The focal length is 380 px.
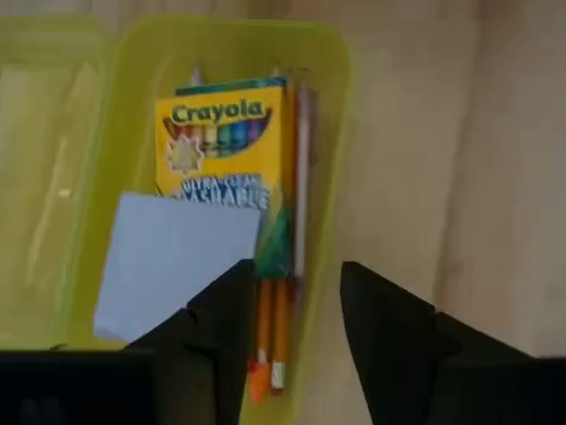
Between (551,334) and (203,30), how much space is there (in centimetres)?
25.1

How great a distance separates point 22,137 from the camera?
0.821 feet

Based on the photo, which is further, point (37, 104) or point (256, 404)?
point (37, 104)

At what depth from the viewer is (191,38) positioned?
221mm

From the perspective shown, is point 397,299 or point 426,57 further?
point 426,57

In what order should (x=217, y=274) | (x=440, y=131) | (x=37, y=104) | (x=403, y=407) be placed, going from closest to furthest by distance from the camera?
(x=403, y=407) → (x=217, y=274) → (x=440, y=131) → (x=37, y=104)

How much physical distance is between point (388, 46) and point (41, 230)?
243 millimetres

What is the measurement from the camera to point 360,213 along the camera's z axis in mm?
217

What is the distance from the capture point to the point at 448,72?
217 mm

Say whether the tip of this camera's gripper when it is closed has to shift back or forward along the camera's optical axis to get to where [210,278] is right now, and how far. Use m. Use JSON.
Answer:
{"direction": "forward", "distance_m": 0.070}

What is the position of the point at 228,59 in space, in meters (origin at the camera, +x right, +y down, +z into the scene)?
(-0.033, -0.091, 0.226)

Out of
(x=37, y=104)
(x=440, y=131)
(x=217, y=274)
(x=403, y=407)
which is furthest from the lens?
(x=37, y=104)

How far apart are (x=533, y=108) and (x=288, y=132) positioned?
13.4 cm

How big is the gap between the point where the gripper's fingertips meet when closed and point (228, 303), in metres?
0.037

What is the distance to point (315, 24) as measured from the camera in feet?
0.743

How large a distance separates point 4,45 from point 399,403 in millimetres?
324

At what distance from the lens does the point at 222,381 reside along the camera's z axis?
0.063m

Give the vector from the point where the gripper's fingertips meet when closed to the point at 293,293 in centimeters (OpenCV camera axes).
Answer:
(-0.1, 2.3, 9.7)

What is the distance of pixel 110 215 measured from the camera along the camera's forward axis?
0.760 ft

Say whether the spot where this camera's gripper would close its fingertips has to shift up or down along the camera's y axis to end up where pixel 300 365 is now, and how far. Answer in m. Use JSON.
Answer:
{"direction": "down", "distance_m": 0.066}

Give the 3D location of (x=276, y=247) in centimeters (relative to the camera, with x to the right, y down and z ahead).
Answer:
(-0.3, 1.7, 18.4)

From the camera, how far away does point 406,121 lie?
0.715ft

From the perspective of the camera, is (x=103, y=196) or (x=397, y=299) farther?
(x=103, y=196)

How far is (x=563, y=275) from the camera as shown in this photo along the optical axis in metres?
0.202

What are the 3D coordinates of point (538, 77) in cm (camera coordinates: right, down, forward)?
(13.8, -7.3, 21.0)

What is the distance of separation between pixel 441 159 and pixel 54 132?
0.242 m
